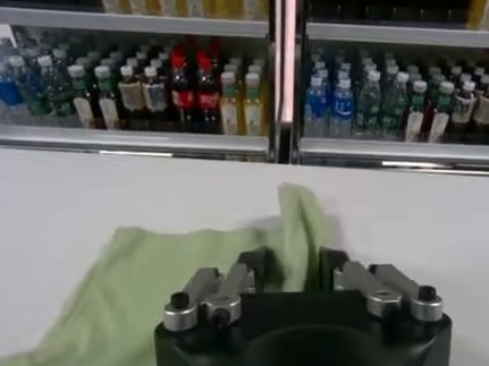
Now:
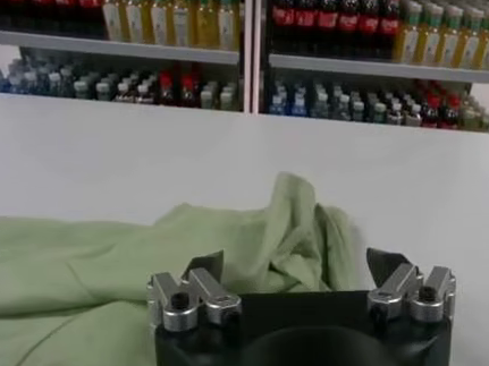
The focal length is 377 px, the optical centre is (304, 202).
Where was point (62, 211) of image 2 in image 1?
out of view
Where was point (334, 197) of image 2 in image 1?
out of view
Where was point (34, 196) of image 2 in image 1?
out of view
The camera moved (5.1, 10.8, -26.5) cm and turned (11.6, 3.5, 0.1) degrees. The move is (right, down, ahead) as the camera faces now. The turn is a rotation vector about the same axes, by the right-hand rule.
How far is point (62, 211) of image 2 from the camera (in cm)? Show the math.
Match in image 1: out of view, so can't triangulate
Depth by eye ~ 31.0 cm
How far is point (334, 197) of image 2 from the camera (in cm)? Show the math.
Match in image 1: out of view, so can't triangulate
Depth by eye ~ 37.0 cm
